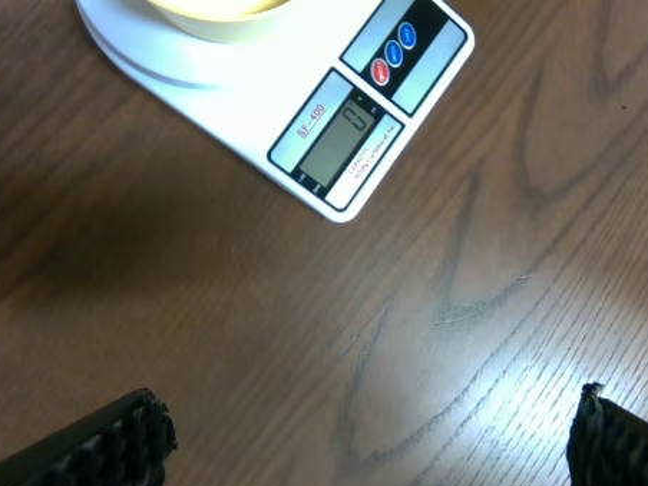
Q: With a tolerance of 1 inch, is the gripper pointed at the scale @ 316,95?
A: No
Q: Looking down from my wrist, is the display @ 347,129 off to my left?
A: Yes
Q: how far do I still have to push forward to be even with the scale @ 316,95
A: I'd say 8.4 inches.
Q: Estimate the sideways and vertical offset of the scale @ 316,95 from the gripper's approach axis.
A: Shift 1.3 inches to the left and 1.5 inches up.
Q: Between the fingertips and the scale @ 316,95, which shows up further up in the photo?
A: In the photo, the scale @ 316,95 appears further up.
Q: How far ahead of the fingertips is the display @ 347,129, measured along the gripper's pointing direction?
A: The display @ 347,129 is 8.3 inches ahead.
